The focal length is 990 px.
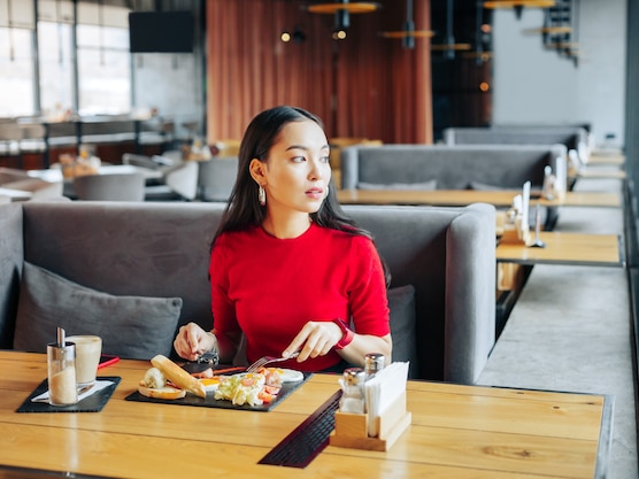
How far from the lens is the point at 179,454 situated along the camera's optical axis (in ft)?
5.41

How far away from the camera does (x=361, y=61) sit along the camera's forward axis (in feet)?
50.3

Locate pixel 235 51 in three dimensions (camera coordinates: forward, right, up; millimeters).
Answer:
(13931, -1195, 2665)

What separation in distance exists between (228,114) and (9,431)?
12457 millimetres

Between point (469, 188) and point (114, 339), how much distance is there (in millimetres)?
5272

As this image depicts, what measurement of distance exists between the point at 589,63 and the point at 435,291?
16706 millimetres

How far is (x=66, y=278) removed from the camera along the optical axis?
3547 mm

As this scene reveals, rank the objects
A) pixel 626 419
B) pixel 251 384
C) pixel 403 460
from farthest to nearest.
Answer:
pixel 626 419
pixel 251 384
pixel 403 460

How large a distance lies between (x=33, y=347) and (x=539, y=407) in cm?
200

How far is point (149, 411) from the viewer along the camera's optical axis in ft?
6.22

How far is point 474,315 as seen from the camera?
302 cm

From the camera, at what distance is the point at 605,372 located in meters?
3.41

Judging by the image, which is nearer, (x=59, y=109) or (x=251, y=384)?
(x=251, y=384)

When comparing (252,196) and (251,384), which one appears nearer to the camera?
(251,384)

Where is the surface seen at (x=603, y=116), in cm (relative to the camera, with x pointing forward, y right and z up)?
(1873, 540, 233)

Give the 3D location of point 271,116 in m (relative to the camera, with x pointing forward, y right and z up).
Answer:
(2.41, -0.12, 0.30)

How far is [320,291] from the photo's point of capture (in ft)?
7.97

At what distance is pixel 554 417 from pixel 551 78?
58.5ft

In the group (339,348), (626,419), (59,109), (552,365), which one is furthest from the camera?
(59,109)

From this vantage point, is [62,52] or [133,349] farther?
[62,52]

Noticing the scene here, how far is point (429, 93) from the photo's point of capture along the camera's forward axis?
48.1ft

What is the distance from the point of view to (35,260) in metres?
3.56

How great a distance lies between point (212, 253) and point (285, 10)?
41.1 ft
